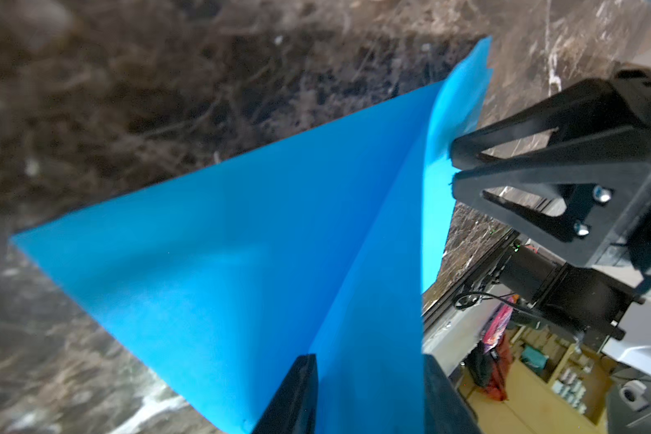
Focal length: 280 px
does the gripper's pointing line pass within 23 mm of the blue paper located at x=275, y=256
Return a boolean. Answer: False
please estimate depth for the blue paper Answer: About 116 mm
